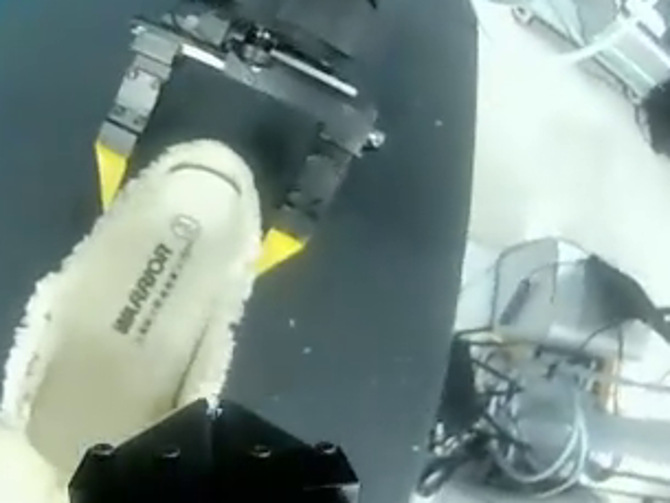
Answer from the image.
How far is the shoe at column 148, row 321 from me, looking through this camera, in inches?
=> 8.7 in
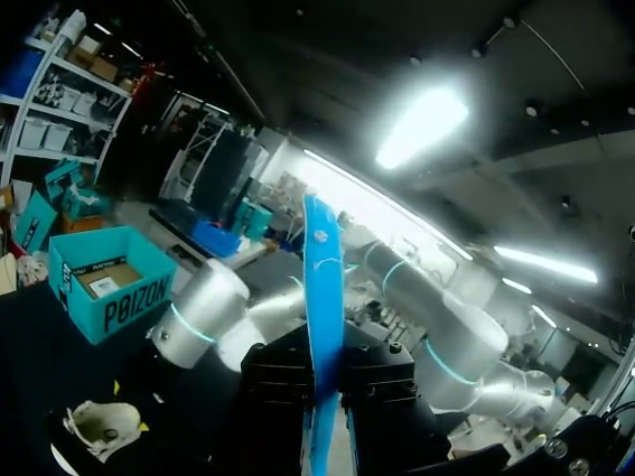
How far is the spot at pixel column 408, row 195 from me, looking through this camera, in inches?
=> 212.2 in
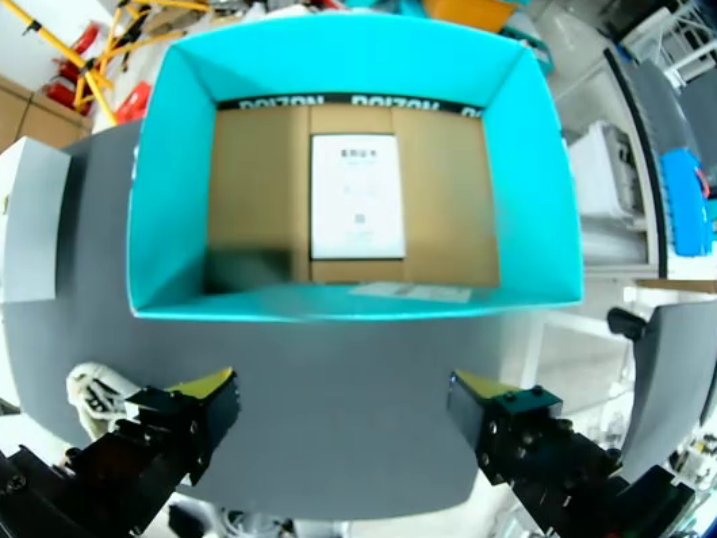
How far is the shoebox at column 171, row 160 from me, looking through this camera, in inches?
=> 9.4 in
